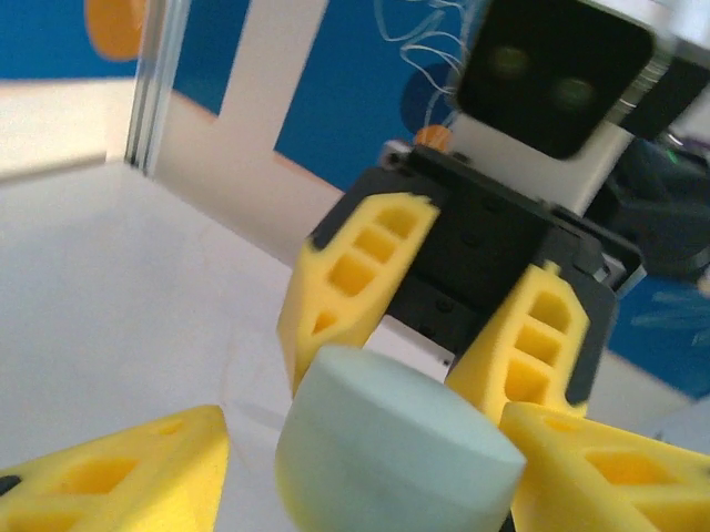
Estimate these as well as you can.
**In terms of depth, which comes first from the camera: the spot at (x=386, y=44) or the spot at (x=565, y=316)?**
the spot at (x=565, y=316)

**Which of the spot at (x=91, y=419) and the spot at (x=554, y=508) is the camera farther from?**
the spot at (x=91, y=419)

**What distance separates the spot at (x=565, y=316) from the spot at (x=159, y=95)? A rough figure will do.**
~785 mm

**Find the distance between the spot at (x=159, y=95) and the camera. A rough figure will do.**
~731 mm

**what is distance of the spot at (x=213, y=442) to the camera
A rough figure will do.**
~80 mm

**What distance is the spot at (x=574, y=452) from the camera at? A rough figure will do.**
~68 mm

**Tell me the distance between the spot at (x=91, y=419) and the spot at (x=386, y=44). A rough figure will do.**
~562 mm

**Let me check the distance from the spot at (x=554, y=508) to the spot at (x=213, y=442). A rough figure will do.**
~58 mm

